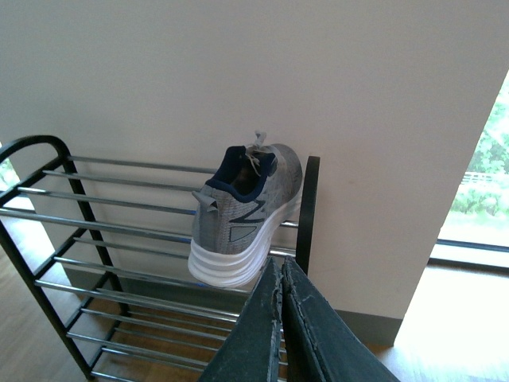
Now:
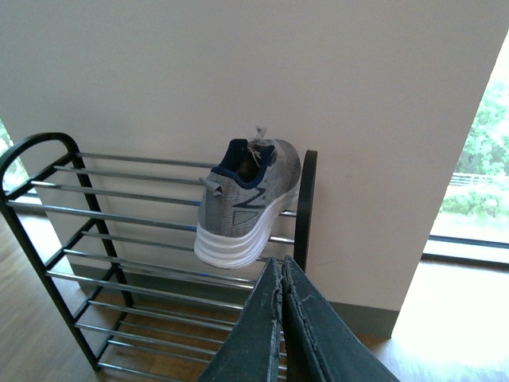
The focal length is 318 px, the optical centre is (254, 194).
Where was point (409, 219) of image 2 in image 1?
[415, 226]
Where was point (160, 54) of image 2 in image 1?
[153, 53]
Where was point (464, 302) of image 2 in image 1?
[468, 308]
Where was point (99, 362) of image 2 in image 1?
[93, 371]
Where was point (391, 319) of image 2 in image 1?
[394, 327]
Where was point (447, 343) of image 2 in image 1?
[451, 351]
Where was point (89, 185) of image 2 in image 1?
[82, 192]
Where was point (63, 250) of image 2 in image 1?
[53, 257]
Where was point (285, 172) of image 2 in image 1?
[286, 180]
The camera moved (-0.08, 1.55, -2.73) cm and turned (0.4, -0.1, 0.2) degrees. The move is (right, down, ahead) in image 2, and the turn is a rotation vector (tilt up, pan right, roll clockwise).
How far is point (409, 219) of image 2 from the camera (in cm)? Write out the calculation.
Same point in image 1: (415, 226)
Lens distortion: small
With the camera's turn undone = (415, 226) rotated by (-0.4, 0.1, -0.2) degrees = (416, 228)
Parallax in y = 228 - 219 = 9 px, too small to triangulate
Depth by eye ≈ 61.1 cm
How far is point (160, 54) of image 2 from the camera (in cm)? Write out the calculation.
Same point in image 1: (153, 53)
Lens distortion: small
With the camera's turn undone = (153, 53) rotated by (-0.4, 0.1, -0.2) degrees = (153, 56)
Parallax in x = 153 - 160 = -7 px, too small to triangulate
Depth by eye ≈ 51.5 cm
